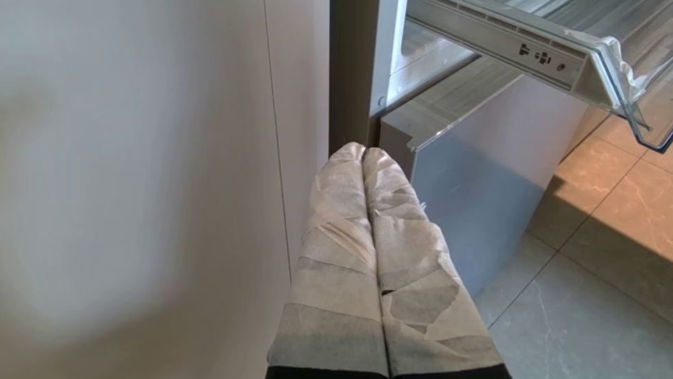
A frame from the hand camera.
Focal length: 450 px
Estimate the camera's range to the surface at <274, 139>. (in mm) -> around 391 mm
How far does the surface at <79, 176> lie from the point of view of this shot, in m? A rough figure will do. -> around 0.27 m
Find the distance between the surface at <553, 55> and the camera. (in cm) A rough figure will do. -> around 37 cm
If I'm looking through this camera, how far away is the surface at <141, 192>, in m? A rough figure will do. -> around 0.31 m
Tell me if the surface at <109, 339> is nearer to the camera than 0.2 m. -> no
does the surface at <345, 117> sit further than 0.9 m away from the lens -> no
